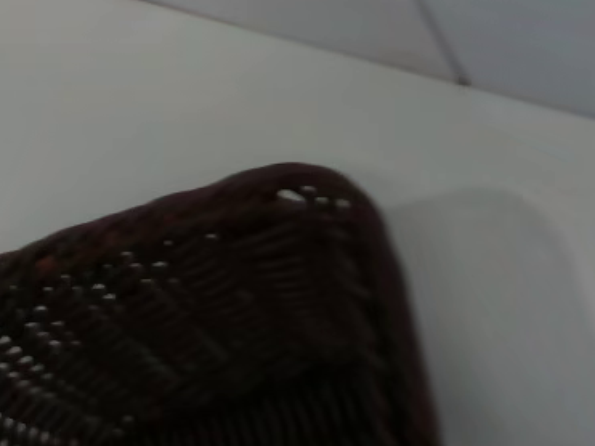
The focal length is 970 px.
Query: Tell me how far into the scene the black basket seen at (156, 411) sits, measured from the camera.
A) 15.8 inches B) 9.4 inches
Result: A
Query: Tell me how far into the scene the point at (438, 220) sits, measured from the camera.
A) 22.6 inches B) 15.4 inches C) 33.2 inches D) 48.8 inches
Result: B
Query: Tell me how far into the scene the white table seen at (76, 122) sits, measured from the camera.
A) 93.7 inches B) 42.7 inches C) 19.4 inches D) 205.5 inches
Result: C
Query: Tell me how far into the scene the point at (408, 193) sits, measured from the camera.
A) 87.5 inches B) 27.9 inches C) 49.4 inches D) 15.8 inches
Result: D
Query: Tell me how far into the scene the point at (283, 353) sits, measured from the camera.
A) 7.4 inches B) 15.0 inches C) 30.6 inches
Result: B
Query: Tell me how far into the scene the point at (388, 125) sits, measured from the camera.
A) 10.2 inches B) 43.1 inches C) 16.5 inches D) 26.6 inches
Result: C
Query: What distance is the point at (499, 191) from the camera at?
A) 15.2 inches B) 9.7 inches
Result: A
